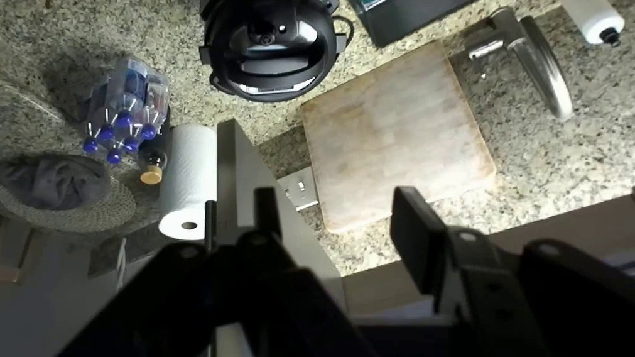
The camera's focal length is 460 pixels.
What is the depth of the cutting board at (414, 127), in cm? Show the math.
Actual size ~ 37.6 cm
Edge pixels: (312, 161), (470, 110)
Apparent size = sqrt((470 - 312)**2 + (161 - 110)**2) = 166 px
Depth = focal length * actual size / apparent size = 460 * 37.6 / 166 = 104.2 cm
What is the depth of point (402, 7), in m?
1.131
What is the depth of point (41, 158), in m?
1.147
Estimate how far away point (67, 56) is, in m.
1.056
